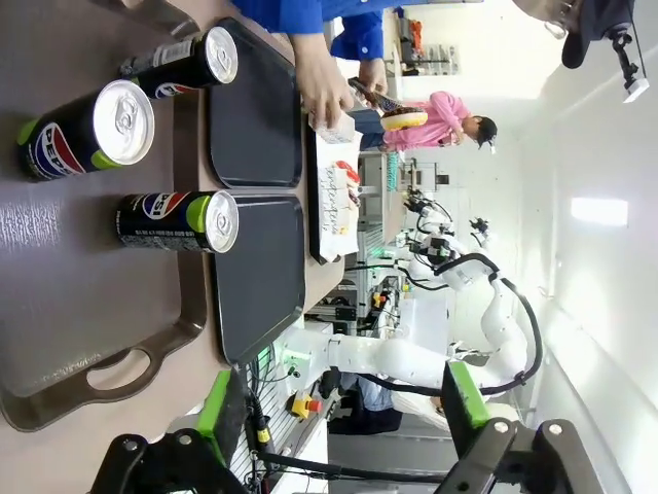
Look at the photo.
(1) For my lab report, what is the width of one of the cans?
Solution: Approximately 49 mm.
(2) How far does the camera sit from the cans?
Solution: Approximately 284 mm.
